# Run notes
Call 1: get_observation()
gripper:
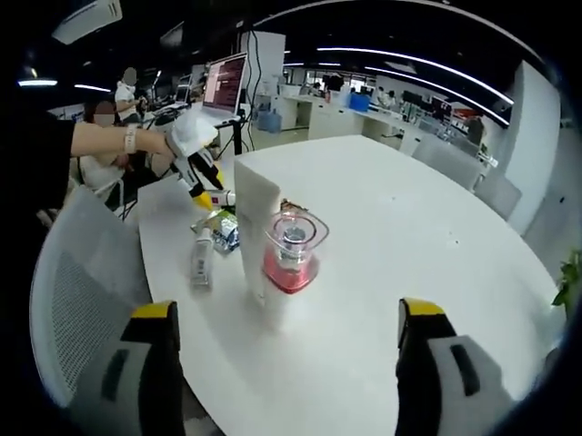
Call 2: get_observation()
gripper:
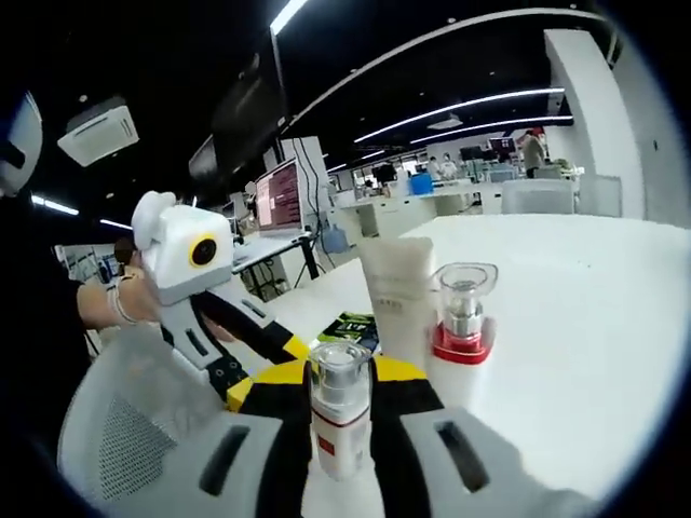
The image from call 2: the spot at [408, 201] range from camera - 270.3 centimeters
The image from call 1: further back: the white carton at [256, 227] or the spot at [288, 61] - The spot at [288, 61]
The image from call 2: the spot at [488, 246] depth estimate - 55.2 centimeters
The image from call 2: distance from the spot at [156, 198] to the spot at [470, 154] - 552.8 centimeters
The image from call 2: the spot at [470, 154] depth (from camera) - 416.4 centimeters
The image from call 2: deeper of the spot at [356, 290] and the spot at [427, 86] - The spot at [427, 86]
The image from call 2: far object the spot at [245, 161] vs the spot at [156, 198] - The spot at [245, 161]
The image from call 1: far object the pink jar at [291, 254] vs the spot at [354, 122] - The spot at [354, 122]
